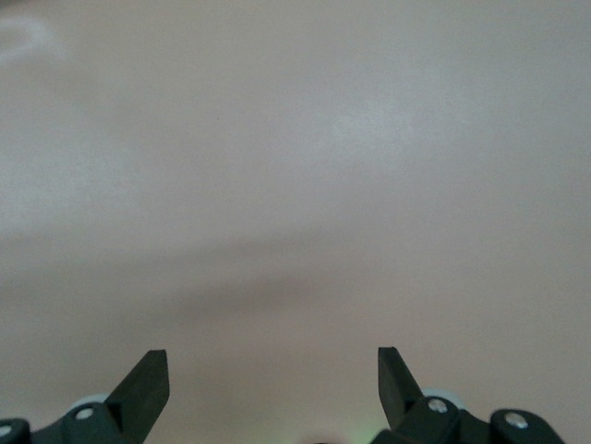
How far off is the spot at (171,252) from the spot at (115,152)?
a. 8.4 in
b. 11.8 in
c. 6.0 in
a
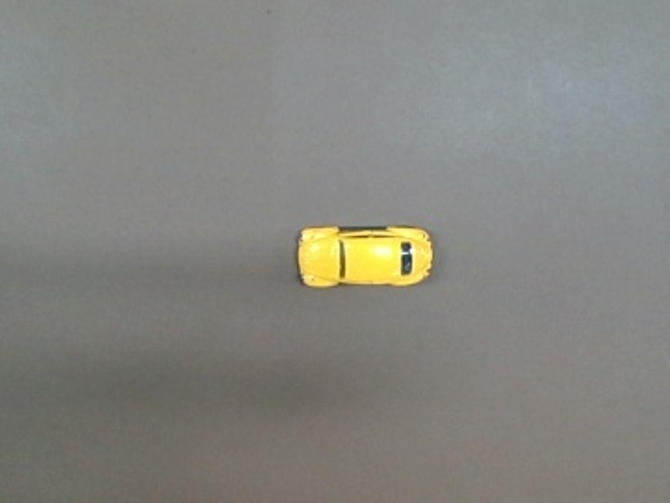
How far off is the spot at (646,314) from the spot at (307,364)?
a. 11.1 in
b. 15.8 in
a
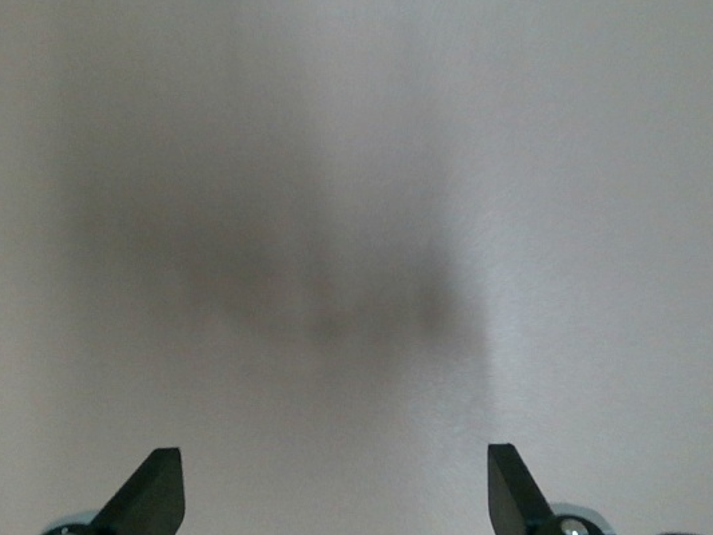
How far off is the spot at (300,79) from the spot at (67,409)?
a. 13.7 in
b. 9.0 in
b
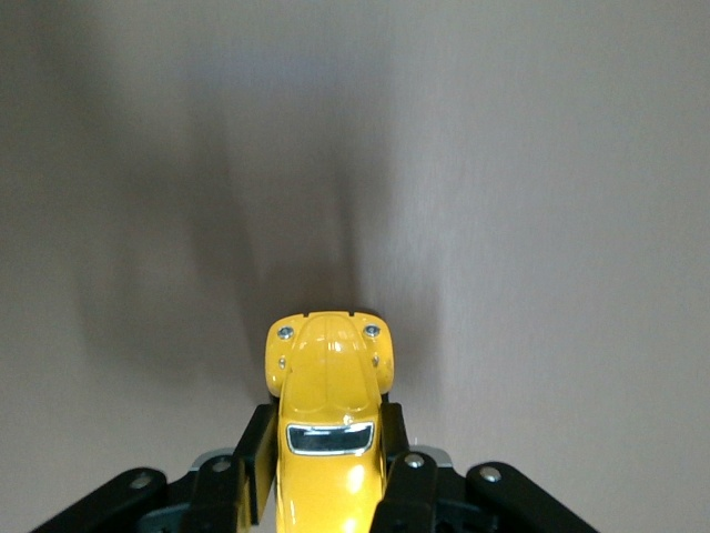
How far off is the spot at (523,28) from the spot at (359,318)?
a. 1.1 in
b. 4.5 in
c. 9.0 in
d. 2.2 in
b
